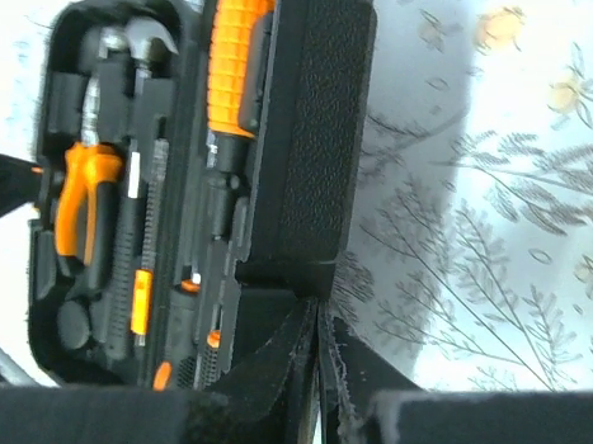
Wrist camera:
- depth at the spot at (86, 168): 32.2 cm
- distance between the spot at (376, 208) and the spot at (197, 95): 10.7 cm
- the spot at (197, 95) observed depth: 25.6 cm
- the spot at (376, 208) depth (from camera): 23.2 cm
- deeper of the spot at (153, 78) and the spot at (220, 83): The spot at (153, 78)
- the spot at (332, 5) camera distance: 13.8 cm
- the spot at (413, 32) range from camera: 22.2 cm
